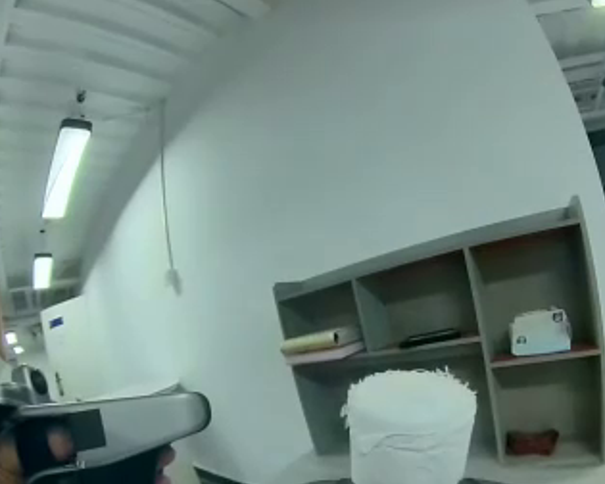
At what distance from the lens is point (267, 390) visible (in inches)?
43.87

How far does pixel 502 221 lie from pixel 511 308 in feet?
0.70

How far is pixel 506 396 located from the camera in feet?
1.67

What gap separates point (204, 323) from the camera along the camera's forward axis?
1456 millimetres

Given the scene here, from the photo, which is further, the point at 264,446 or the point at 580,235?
the point at 264,446

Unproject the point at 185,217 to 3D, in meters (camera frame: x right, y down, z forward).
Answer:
(-0.608, -0.139, 1.629)

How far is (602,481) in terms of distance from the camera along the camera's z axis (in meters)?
0.21

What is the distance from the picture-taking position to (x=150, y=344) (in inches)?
78.61

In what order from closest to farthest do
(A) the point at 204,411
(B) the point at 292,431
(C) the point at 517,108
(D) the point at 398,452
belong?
(D) the point at 398,452 < (A) the point at 204,411 < (C) the point at 517,108 < (B) the point at 292,431

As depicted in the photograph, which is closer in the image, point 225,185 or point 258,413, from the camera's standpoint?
point 258,413

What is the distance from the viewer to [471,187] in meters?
0.65

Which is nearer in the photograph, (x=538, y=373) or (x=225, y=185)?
(x=538, y=373)

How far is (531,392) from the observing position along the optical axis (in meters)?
0.47

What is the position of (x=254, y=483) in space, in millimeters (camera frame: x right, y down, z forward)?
(-348, 1168, 1213)

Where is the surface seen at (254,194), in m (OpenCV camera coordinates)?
(-0.186, -0.182, 1.220)

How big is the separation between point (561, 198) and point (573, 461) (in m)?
0.61

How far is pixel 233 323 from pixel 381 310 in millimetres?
744

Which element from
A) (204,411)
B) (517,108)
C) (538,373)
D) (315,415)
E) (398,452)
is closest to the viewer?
(398,452)

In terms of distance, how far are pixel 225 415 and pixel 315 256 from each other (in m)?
0.99

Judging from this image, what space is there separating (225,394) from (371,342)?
38.60 inches

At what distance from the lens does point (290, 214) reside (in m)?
1.06

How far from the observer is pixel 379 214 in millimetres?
821

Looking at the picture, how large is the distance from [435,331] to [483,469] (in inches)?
14.83
